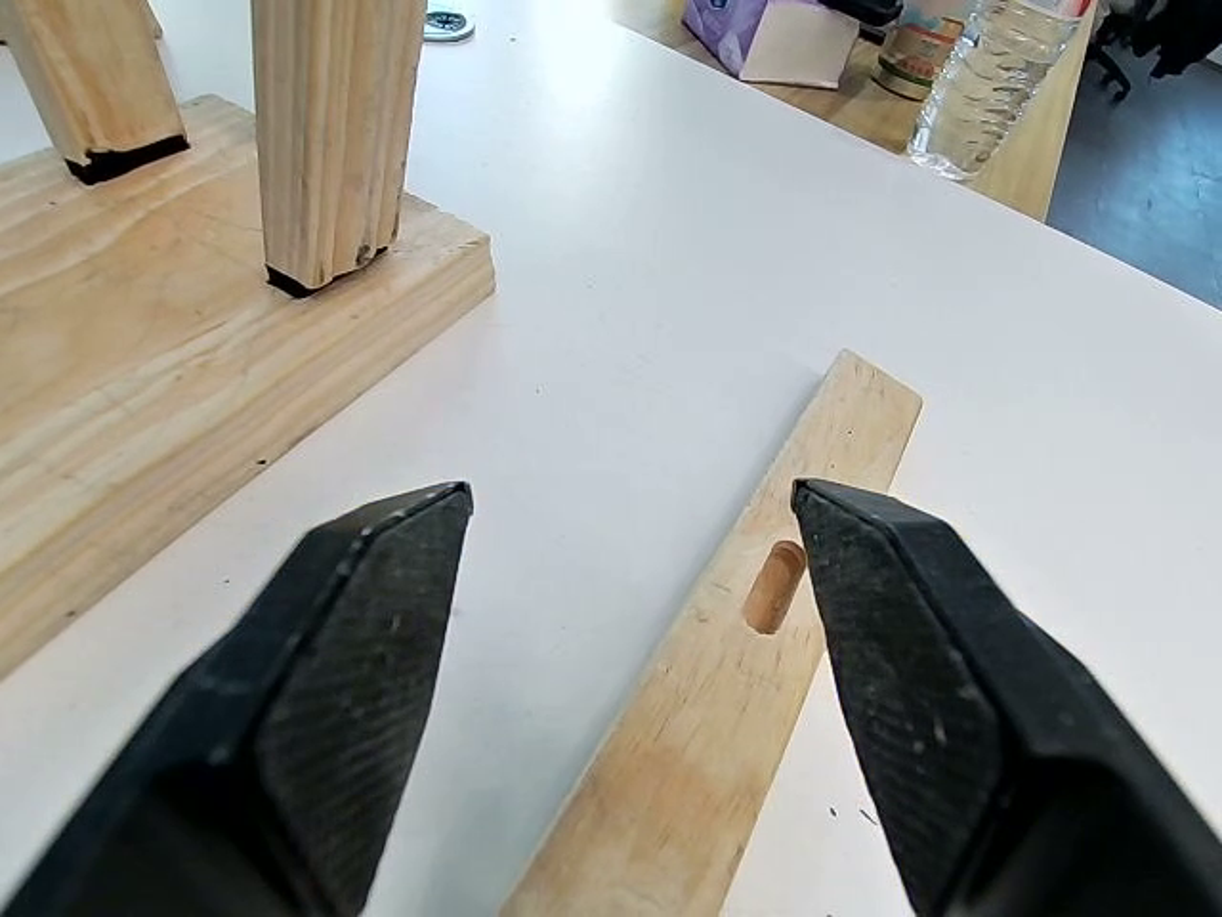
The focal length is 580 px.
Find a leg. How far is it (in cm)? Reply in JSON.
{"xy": [337, 62], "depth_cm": 13.8}
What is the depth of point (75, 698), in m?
0.13
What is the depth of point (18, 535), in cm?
12.5
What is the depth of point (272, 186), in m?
0.16
